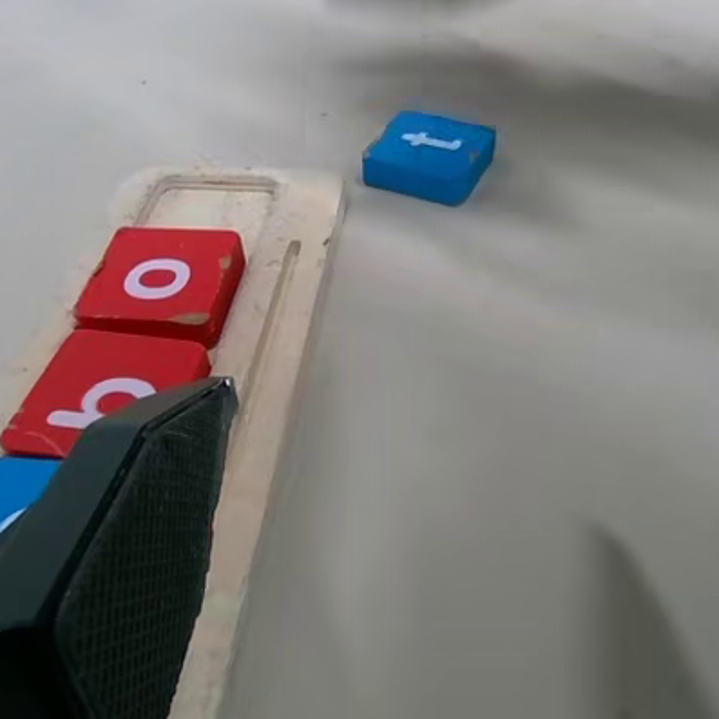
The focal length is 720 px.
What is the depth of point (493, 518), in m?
0.132
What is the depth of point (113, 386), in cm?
14.1
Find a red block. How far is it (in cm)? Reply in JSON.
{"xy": [162, 283], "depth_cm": 16.2}
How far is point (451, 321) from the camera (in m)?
0.168
